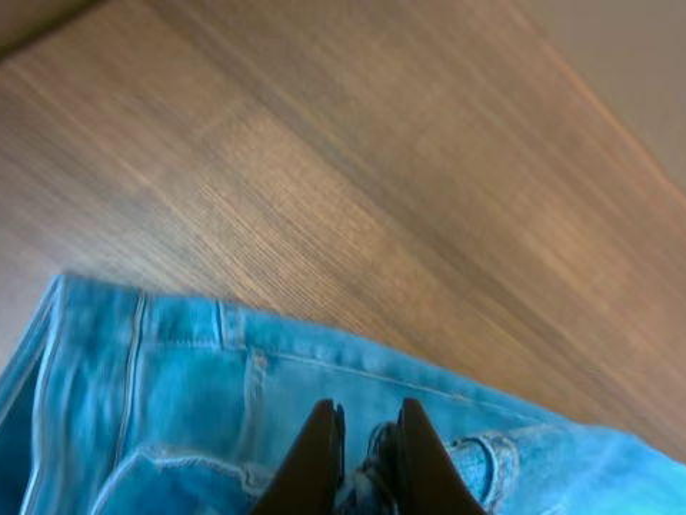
From the viewpoint of this photo, the point at [578, 246] is 38 cm away.
The point at [383, 296] sits 30 cm from the camera.
The picture puts the point at [606, 439] at a depth of 34 cm.
